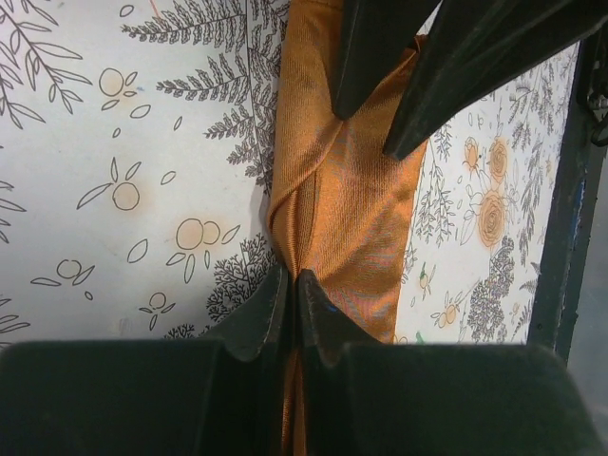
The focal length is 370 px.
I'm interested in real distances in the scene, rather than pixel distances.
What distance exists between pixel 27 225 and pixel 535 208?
34.9 cm

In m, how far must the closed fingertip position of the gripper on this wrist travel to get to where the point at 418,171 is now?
0.086

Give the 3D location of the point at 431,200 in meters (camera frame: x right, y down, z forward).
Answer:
(0.079, -0.018, 0.216)

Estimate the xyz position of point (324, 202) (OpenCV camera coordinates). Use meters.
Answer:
(0.011, -0.012, 0.154)

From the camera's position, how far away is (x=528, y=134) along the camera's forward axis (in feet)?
0.958

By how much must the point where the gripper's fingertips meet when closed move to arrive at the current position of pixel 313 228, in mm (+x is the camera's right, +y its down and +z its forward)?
(8, -19, 1)

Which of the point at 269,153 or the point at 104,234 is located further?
the point at 269,153

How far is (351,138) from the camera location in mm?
160

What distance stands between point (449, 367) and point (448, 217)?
0.702 ft

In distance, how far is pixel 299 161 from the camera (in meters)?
0.142

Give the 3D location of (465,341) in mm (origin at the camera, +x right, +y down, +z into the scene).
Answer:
(116, 76, 256)

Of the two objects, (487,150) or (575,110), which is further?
(575,110)

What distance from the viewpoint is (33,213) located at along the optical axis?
101 mm

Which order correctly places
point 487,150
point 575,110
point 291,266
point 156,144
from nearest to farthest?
1. point 156,144
2. point 291,266
3. point 487,150
4. point 575,110

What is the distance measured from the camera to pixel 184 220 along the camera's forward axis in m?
0.127

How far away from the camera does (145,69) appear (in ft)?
0.377

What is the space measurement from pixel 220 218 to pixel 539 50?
4.75 inches

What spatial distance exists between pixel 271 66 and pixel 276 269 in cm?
7.8

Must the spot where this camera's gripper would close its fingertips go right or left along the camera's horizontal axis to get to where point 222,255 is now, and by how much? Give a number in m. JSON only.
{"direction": "left", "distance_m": 0.026}

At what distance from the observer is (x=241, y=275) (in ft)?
0.468

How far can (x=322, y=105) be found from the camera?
148 mm

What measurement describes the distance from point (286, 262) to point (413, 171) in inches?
3.23

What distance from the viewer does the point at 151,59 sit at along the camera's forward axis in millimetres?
116

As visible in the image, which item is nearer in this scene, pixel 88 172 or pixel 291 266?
pixel 88 172

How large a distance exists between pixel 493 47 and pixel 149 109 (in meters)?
0.108

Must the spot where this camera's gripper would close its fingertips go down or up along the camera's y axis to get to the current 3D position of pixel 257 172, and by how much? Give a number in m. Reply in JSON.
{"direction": "up", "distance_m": 0.041}

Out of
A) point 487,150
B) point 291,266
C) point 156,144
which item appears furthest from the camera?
point 487,150
